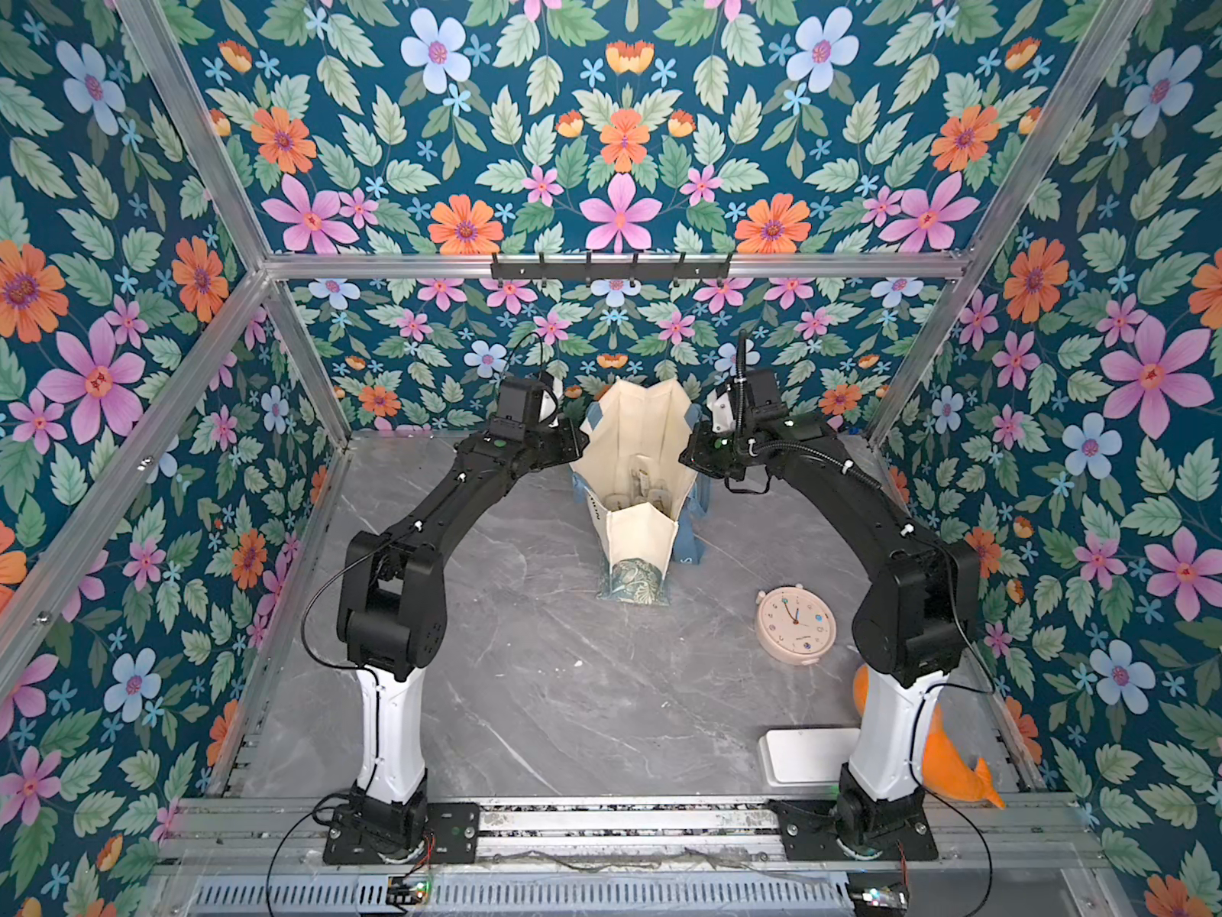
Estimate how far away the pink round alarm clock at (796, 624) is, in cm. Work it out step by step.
Edge pixels: (796, 585), (796, 663)
True size ≈ 13.3 cm
Size in the image = 663 − 585 = 78 px
Focal length ≈ 560 px
Distance = focal length × true size / size in the image = 560 × 13.3 / 78 = 95.5 cm
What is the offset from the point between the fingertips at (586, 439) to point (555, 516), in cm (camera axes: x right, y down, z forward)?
-5.9, 13.9, 14.8
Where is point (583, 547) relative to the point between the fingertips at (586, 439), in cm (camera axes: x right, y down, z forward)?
-0.5, 19.6, 10.5
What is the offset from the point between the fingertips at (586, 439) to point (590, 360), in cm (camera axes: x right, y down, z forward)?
1.1, -17.3, 17.7
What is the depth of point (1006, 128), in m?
0.798
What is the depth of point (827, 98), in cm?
76.6
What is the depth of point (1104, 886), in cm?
72.7
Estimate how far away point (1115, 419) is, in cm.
71.2
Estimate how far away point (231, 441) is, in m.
0.912
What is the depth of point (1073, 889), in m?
0.728
